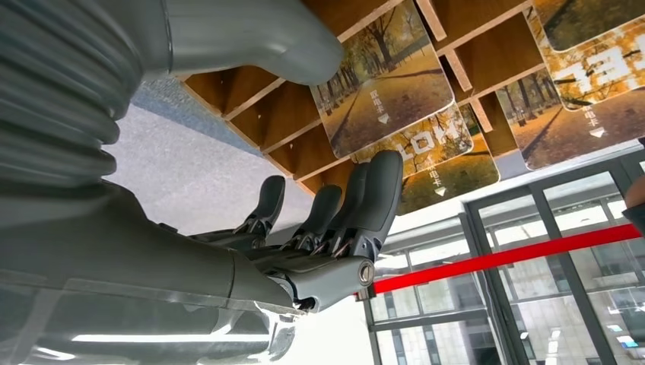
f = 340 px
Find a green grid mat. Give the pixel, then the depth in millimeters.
not in view
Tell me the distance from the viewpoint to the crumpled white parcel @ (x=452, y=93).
no crumpled white parcel visible
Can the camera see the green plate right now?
no
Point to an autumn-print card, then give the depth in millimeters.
(x=389, y=80), 138 mm
